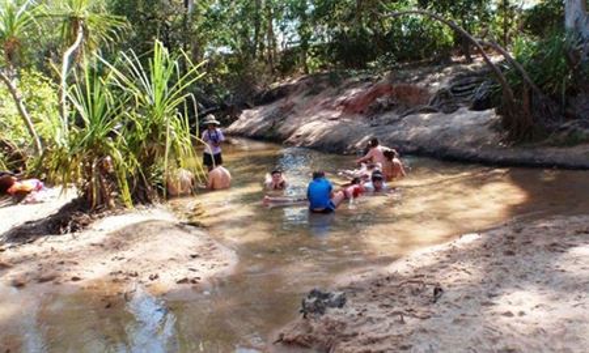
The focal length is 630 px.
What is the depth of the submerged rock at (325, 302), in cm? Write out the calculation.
Opposite edges: (300, 306), (346, 297)
Real size ≈ 33.5 cm
Size in the image = √((346 - 300)² + (306 - 297)²) = 47 px
Distance from the camera = focal length × real size / size in the image = 630 × 33.5 / 47 = 449.0 cm
